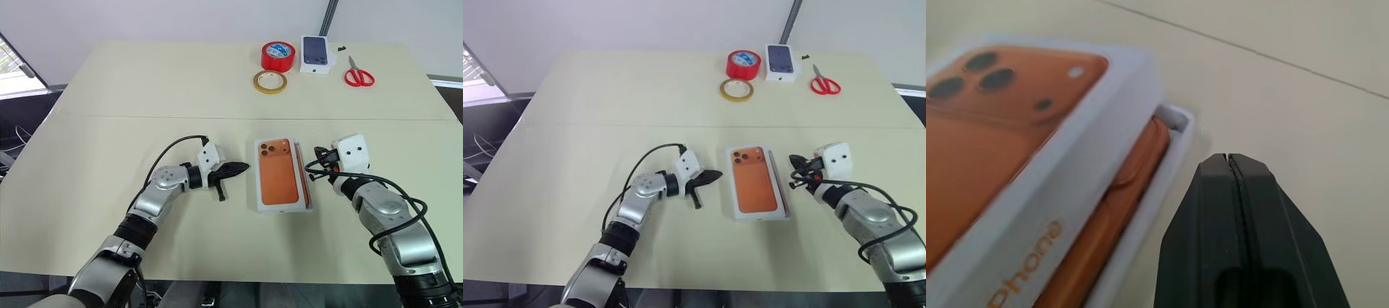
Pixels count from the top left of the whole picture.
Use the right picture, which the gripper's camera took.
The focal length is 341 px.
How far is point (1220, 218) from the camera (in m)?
0.065
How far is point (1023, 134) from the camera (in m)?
0.110
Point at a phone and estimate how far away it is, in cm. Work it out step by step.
Pixel: (1103, 246)
Endpoints: (1081, 231), (1112, 251)
Apparent size = sqrt((1112 - 1081)^2 + (251 - 231)^2) = 37 px
Physical size: about 1.3 cm
Distance from the camera = focal length * physical size / apparent size = 341 * 1.3 / 37 = 12.0 cm
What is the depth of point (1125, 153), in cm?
13.2
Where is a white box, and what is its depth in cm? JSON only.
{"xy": [1151, 187], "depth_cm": 14.4}
